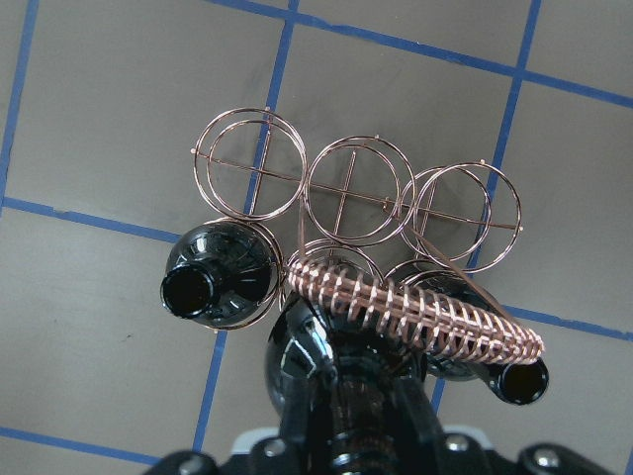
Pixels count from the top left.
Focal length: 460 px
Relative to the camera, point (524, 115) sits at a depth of 46.7 cm.
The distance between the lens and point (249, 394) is 48.5 cm.
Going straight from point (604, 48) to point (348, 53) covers 26.3 cm.
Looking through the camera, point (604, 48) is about 46.4 cm away.
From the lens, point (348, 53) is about 45.4 cm away.
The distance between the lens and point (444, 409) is 49.8 cm.
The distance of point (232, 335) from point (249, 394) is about 6.6 cm.
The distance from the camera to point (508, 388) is 22.9 cm.
